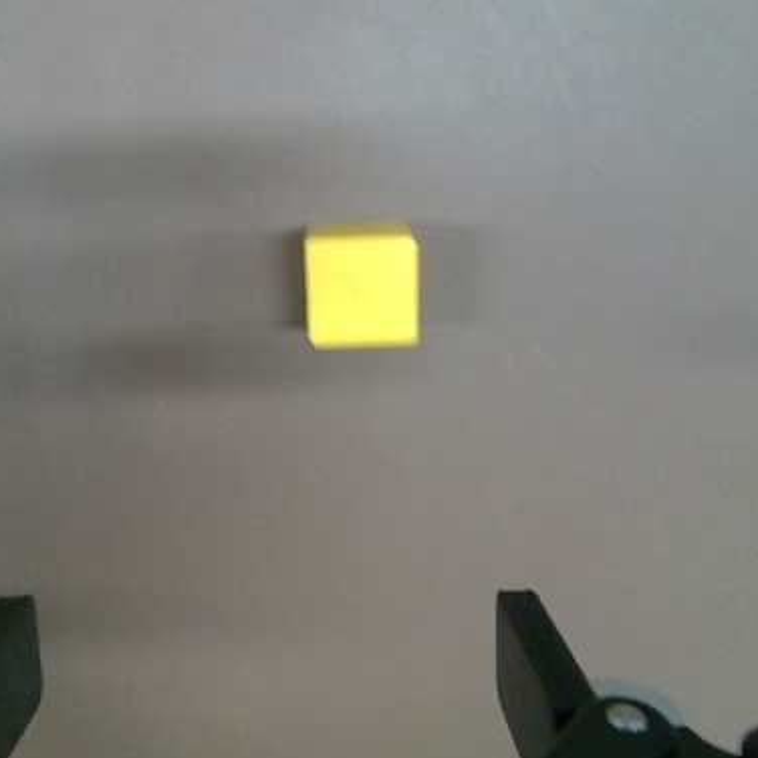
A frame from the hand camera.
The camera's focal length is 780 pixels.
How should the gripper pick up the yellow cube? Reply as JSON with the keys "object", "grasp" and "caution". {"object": "yellow cube", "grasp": "close the fingers on two opposite flat sides", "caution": "line the fingers up with the sides so the cube does not twist or slip"}
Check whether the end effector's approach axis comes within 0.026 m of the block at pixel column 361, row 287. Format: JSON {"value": false}
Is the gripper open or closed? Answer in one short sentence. The gripper is open, with its two fingers spread well apart.
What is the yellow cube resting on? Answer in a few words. A plain greyish surface
